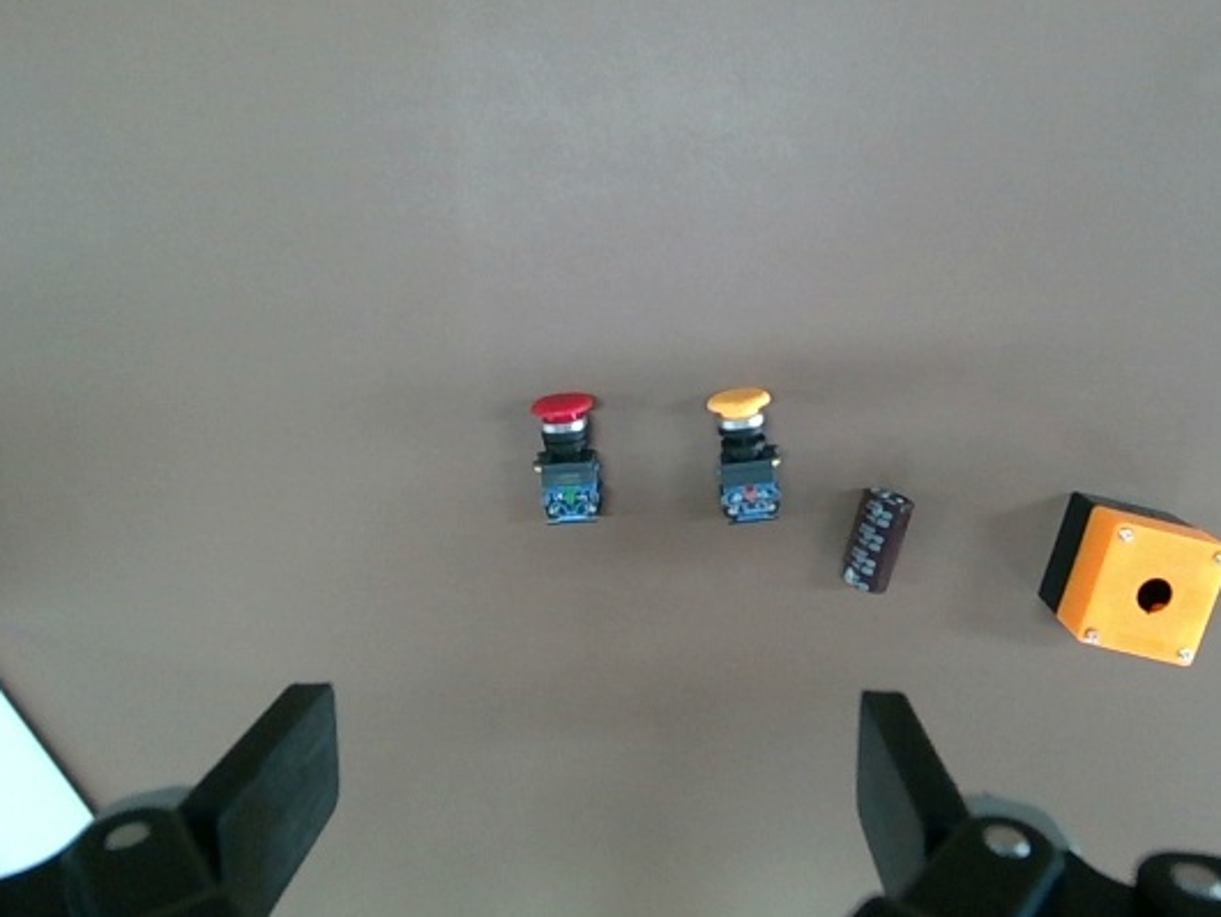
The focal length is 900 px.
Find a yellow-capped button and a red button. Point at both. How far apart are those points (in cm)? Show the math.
Yellow-capped button: at (738, 402), depth ≈ 54.1 cm
Red button: at (563, 406), depth ≈ 55.0 cm
Gap in the image plane ≈ 10.7 cm
Depth gap = 55.0 − 54.1 = 0.9 cm
Distance = √(gap in the image plane² + depth gap²) = √(10.7² + 0.9²) = 10.7 cm
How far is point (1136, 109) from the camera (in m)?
0.53
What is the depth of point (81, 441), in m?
0.59
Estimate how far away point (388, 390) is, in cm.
57.5
